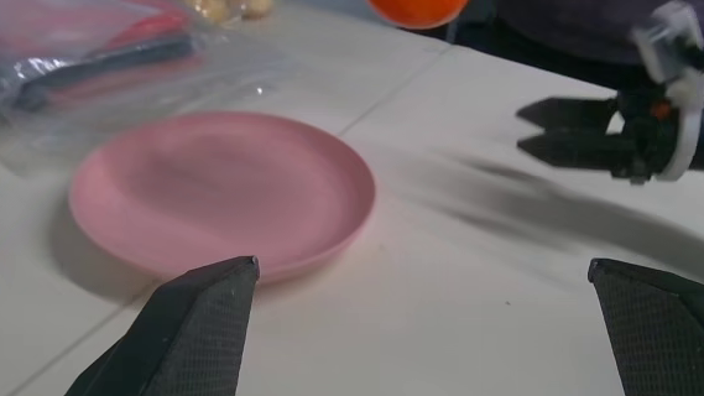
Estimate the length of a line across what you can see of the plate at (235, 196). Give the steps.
Physical size ≈ 19.0 cm
Opposite edges: (71, 189), (372, 203)
Apparent size = √((372 - 71)² + (203 - 189)²) = 301 px
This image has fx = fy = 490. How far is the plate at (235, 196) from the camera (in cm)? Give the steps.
Distance from the camera = focal length · physical size / apparent size = 490 · 19.0 / 301 = 30.9 cm
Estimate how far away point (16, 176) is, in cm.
34.5
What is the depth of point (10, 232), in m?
0.303
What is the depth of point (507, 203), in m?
0.399
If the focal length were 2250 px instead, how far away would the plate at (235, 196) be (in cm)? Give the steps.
Distance from the camera = focal length · physical size / apparent size = 2250 · 19.0 / 301 = 142.0 cm
